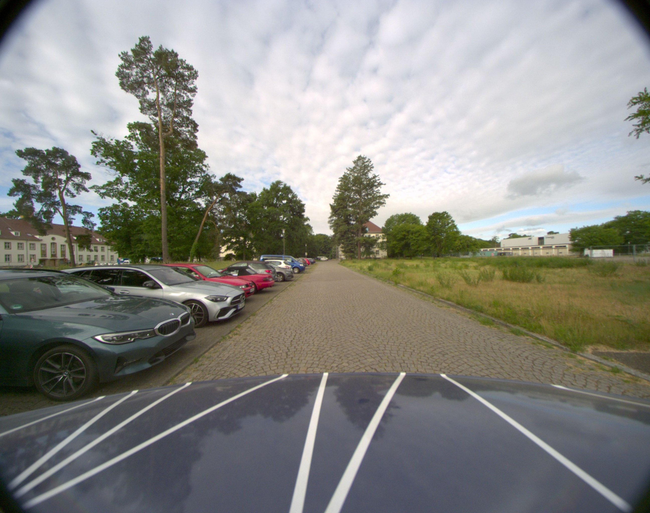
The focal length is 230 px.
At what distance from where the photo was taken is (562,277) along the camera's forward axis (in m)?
12.7

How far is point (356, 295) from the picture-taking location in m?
9.43

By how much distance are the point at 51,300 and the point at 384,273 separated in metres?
16.2

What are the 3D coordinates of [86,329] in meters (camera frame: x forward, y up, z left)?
(2.89, -0.90, 3.04)

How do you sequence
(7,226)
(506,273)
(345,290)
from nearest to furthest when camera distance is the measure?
1. (345,290)
2. (506,273)
3. (7,226)

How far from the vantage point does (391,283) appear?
530 inches

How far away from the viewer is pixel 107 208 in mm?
58217

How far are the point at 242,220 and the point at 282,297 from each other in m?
55.0

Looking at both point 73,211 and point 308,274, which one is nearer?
point 308,274

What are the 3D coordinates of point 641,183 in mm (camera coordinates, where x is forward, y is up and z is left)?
(6880, 2286, -9487)

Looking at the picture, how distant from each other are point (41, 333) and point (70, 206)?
59492mm

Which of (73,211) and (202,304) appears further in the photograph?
(73,211)

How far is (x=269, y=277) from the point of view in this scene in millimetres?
10877

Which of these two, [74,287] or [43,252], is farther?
[43,252]

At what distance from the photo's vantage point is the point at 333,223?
64.0 m

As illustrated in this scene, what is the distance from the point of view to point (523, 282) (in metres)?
10.8

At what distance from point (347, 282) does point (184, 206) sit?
158 ft

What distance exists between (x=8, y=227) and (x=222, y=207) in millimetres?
81678

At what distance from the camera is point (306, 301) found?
8.79 meters

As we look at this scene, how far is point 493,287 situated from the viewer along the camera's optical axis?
10.2 meters

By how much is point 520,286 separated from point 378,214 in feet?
173

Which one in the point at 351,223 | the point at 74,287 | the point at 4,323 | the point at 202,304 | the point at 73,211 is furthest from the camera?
the point at 351,223

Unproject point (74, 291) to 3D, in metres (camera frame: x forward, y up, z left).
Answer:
(3.91, -0.56, 4.31)
